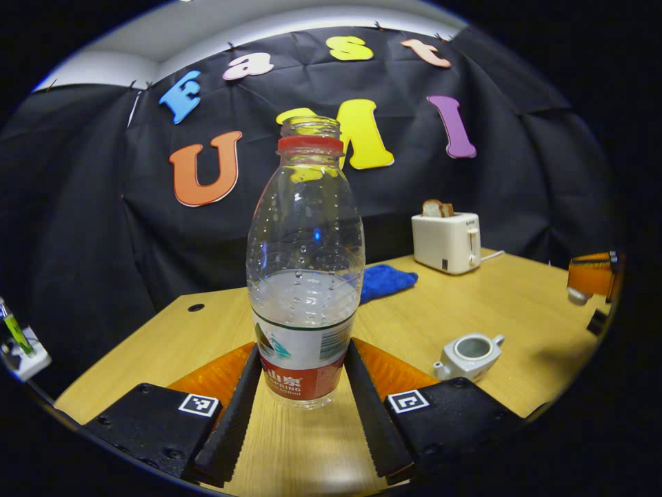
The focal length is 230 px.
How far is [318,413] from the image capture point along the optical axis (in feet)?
0.539

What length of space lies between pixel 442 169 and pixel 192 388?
2.528 feet

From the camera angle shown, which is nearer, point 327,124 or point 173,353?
point 327,124

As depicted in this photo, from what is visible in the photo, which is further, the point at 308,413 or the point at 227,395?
the point at 308,413

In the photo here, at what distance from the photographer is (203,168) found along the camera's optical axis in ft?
1.867

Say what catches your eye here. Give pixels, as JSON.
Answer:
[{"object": "clear water bottle", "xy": [305, 276]}, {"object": "white teapot", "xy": [468, 353]}]

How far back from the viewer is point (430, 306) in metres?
0.351

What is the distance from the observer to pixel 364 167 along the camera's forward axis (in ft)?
1.900

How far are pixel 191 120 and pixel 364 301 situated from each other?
893 mm

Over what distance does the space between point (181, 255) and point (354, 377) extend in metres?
0.688

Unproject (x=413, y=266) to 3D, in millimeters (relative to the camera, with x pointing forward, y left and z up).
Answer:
(559, -224, -55)

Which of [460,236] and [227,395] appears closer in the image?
[227,395]

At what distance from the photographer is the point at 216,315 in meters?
0.418

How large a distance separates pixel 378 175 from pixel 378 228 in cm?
17.1

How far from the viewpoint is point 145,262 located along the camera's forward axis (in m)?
0.546

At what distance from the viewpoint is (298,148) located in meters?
0.088

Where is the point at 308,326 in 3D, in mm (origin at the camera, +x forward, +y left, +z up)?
(94, 10, -40)

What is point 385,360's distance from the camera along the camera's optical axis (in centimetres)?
11.1
